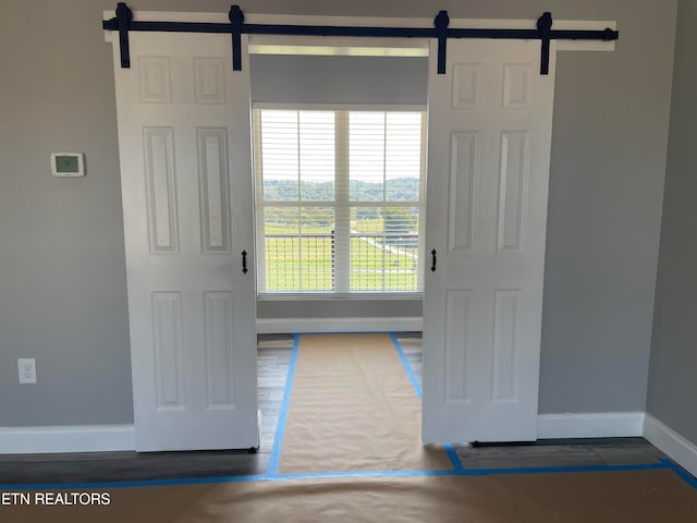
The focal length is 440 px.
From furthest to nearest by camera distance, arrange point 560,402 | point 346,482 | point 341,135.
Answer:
point 341,135 → point 560,402 → point 346,482

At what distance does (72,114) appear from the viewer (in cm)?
222

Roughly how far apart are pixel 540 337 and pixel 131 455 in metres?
2.34

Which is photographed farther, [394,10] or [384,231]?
[384,231]

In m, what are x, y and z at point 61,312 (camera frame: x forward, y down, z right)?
(2.35, 0.27, -1.53)

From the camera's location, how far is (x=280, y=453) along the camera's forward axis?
2395mm

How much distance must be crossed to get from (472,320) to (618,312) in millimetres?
869

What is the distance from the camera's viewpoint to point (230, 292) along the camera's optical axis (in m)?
2.33

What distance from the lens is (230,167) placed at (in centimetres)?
225

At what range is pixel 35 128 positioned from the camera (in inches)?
87.4

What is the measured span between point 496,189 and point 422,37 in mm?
862

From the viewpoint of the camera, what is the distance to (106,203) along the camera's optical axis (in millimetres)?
2289

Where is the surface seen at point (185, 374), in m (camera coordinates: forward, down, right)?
(2.37, 0.60, -0.87)

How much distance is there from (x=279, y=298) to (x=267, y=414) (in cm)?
189

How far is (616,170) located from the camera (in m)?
2.42

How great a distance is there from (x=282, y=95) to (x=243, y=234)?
254 centimetres

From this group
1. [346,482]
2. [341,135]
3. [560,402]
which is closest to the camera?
[346,482]

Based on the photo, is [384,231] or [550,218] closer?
[550,218]

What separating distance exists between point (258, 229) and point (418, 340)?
198 cm

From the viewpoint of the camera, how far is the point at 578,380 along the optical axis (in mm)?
2559

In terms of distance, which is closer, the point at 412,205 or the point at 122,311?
the point at 122,311

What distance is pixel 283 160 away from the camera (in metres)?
4.51

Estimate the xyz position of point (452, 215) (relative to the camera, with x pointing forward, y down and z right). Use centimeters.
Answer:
(235, -25, 55)
